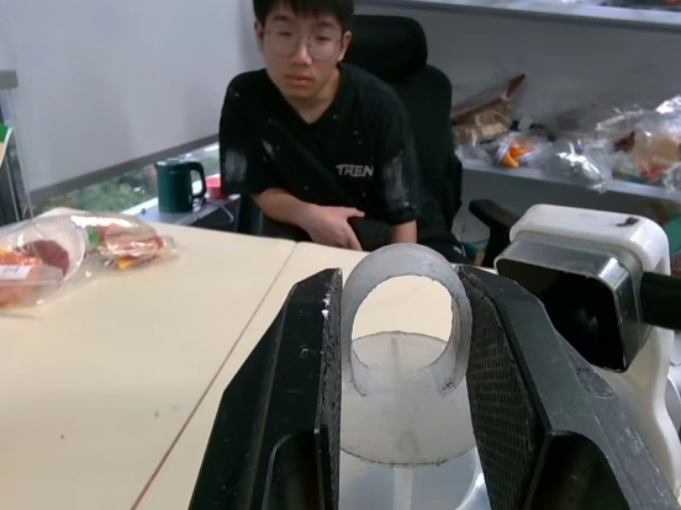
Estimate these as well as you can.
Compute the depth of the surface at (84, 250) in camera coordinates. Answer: The camera is 557 mm from the surface at (84, 250).
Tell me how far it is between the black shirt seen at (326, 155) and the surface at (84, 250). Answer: They're about 574 mm apart.
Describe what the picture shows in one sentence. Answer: A black gripper holds a translucent, whitish piece with a rounded opening over a pale table, while a person in glasses and a dark shirt sits on the far side near shelves of bagged items.
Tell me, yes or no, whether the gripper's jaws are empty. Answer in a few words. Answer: No, they hold something.
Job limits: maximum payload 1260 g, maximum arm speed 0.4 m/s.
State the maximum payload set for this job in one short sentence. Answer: The maximum payload is 1260 g.
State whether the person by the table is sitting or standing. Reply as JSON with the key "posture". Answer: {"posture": "sitting"}
